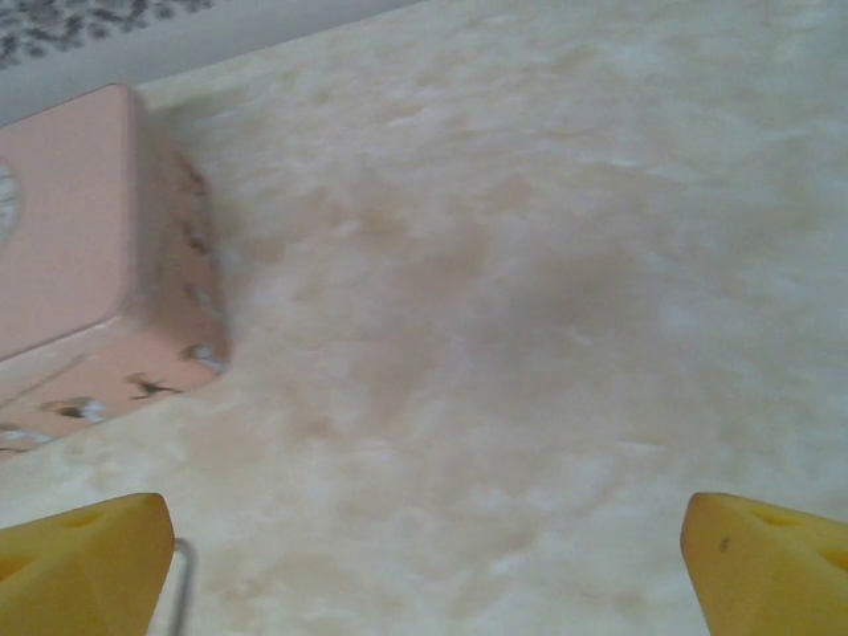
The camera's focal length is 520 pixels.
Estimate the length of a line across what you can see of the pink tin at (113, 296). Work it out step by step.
Actual span ≈ 19.8 cm
Edges: (113, 85), (113, 415)
Span in pixels = 415 - 85 = 330 px
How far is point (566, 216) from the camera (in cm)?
31.0
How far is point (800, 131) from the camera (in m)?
0.30
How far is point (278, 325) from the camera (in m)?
0.32
